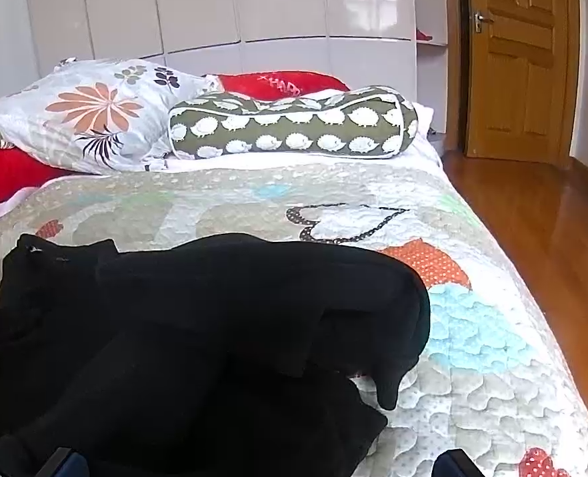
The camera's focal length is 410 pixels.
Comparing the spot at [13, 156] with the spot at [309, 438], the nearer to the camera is the spot at [309, 438].
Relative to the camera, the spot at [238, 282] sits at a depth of 18.1 cm.
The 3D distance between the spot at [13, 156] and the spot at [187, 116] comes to 37.0 cm.
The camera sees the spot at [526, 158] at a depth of 255.5 cm.
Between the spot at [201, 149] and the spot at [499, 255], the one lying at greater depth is the spot at [201, 149].
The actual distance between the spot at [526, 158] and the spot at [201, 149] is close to 263.2 cm.
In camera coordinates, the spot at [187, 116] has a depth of 67.0 cm.
